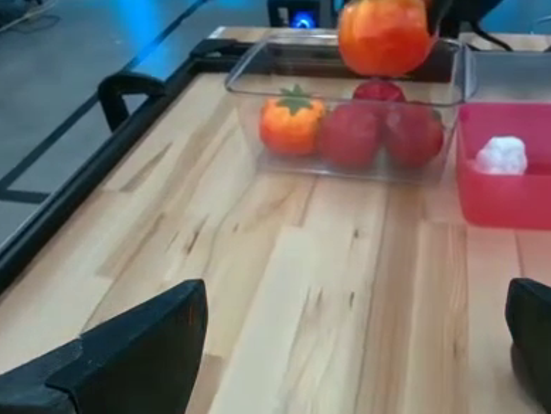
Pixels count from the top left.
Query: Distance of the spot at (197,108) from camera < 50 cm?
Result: No
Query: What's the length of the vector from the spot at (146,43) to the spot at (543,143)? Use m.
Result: Roughly 3.089 m.
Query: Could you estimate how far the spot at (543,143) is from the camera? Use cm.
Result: Depth: 46.5 cm.
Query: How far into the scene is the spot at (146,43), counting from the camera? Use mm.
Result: Estimated at 3156 mm.
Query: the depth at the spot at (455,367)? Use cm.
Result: Roughly 31.7 cm from the viewpoint.
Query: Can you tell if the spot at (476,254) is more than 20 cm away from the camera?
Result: Yes
